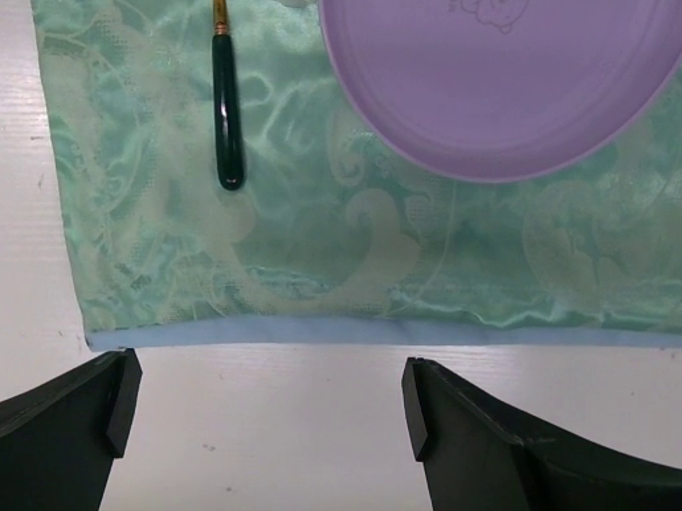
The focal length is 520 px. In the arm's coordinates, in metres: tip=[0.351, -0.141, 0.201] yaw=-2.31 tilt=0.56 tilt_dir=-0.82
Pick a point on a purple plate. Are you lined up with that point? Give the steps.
Purple plate: pixel (484, 82)
Going straight down, the gripper lands at: (267, 243)
Error right in the image ≈ 0.123 m
Error up in the image ≈ 0.092 m
Image right, in the arm's axes = (cos(yaw), sin(yaw)) = (cos(-2.31), sin(-2.31)) = (-0.674, -0.739)
Image up, in the arm's axes = (-sin(yaw), cos(yaw)) = (0.739, -0.674)
Move = error right * image right + error up * image up = 0.123 * (-0.674, -0.739) + 0.092 * (0.739, -0.674) = (-0.015, -0.153) m
Target = tip + move = (0.351, -0.141) + (-0.015, -0.153) = (0.336, -0.294) m
Distance to move = sqrt((-0.015)^2 + (-0.153)^2) = 0.154 m
Lined up (within 0.02 m)? 0.154 >= 0.02, so no
